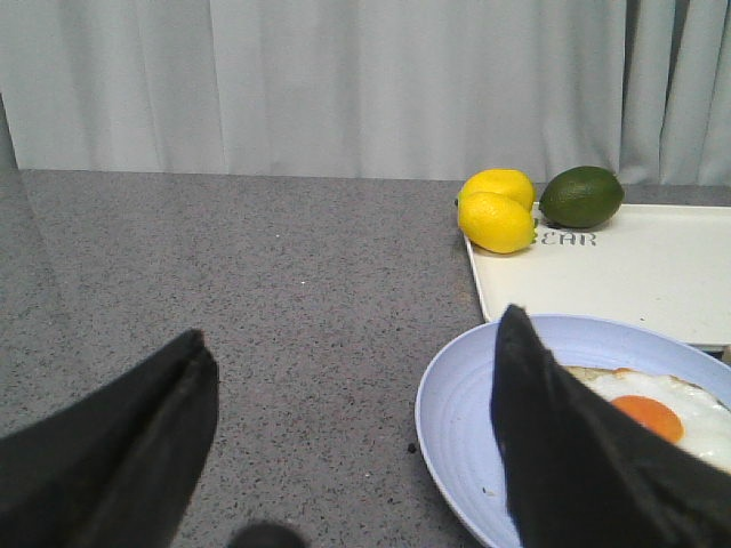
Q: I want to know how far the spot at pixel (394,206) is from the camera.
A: ~68.6 cm
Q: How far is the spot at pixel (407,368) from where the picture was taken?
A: ~41.8 cm
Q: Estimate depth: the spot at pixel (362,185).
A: ~74.6 cm
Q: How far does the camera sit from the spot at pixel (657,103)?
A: ~70.1 cm
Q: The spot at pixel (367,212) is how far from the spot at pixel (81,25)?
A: ~41.5 cm
